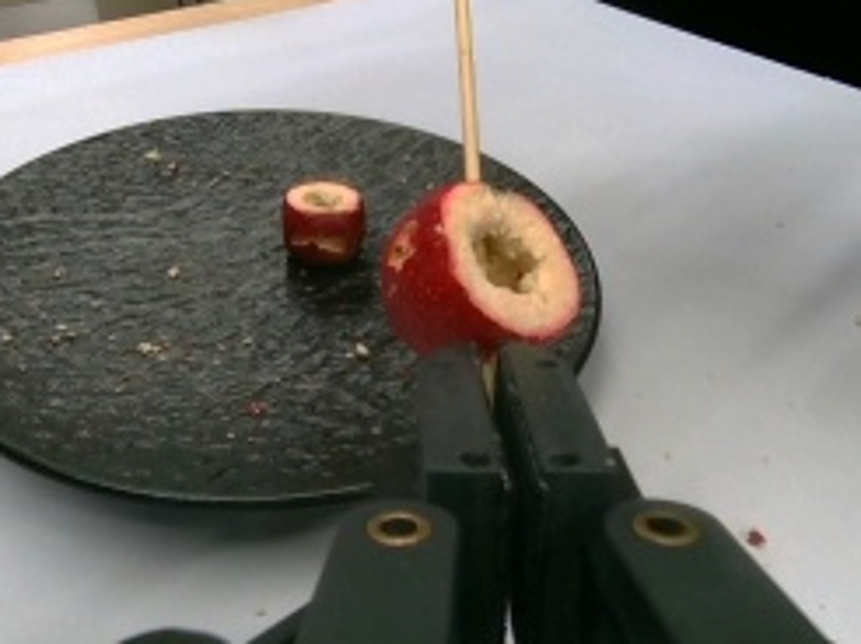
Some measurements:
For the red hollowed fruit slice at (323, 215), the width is 27 mm.
